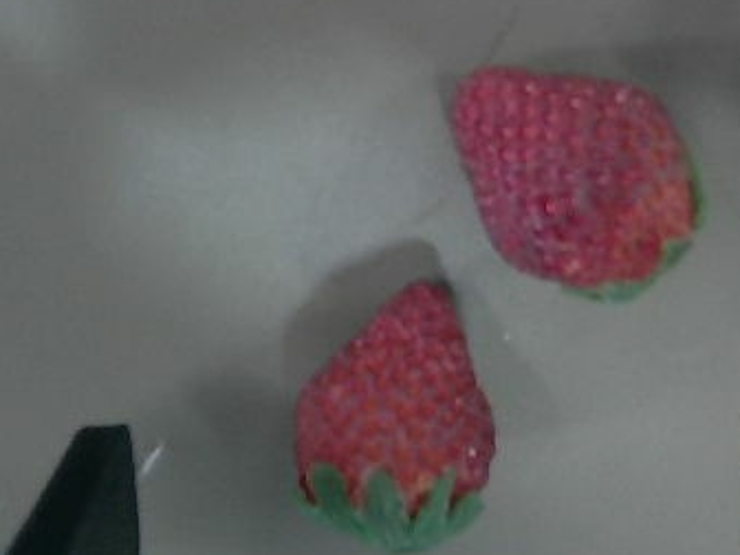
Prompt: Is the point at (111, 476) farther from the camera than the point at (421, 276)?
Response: no

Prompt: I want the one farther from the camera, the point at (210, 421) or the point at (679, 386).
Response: the point at (679, 386)

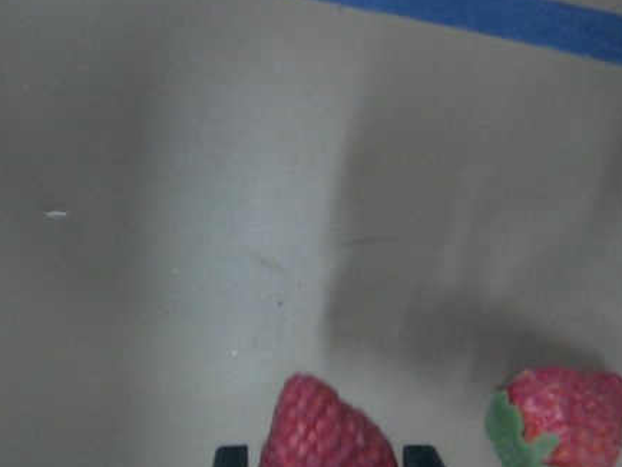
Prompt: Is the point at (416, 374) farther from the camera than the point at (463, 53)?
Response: yes

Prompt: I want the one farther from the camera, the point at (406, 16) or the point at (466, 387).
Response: the point at (466, 387)

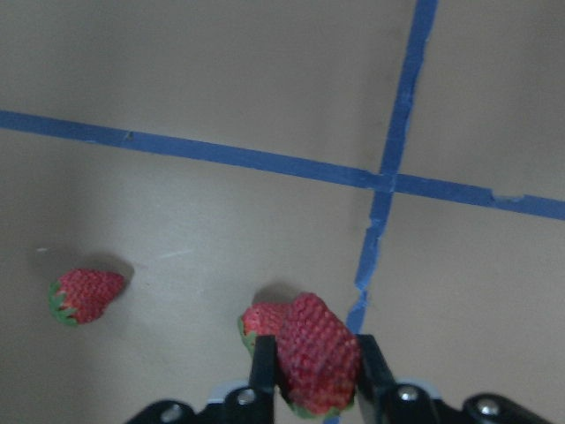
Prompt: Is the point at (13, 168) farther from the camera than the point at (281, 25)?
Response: yes

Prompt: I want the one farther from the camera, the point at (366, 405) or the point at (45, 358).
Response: the point at (45, 358)

